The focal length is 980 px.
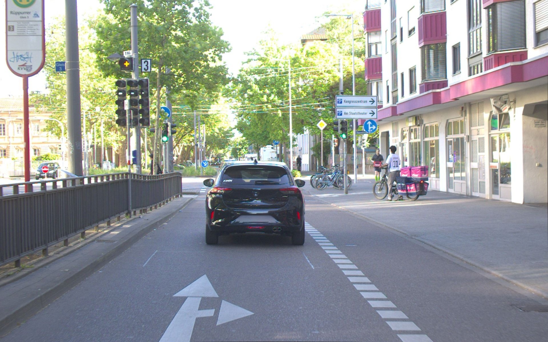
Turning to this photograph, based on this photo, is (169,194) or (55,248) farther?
(169,194)

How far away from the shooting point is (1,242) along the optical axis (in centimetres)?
1013

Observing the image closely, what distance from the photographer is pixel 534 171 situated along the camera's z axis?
2884cm

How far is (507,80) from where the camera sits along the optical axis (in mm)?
26677

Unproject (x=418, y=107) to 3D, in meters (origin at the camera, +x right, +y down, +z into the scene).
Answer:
(6.06, -2.49, 40.50)

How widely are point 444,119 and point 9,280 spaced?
33.0 meters

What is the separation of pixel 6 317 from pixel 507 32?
2311 cm

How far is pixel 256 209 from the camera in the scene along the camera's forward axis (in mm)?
15780

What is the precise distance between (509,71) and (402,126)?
86.3 feet

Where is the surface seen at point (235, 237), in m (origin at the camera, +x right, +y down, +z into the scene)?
(-0.61, 1.16, 16.24)

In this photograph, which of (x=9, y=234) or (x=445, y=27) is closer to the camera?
(x=9, y=234)

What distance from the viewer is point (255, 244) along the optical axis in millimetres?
16962

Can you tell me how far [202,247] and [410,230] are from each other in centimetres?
554

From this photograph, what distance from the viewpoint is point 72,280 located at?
35.1 ft

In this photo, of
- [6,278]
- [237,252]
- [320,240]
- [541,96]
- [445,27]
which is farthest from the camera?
[445,27]

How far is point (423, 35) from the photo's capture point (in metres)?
45.5

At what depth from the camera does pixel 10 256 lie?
1040cm

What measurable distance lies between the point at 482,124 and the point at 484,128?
0.32m

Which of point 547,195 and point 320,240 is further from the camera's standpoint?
point 547,195

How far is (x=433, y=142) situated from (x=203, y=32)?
14.5 m

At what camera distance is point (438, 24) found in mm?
39217

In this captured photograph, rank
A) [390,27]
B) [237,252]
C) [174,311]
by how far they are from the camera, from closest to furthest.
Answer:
[174,311]
[237,252]
[390,27]

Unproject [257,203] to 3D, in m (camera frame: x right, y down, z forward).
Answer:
(-0.24, 0.57, 15.82)
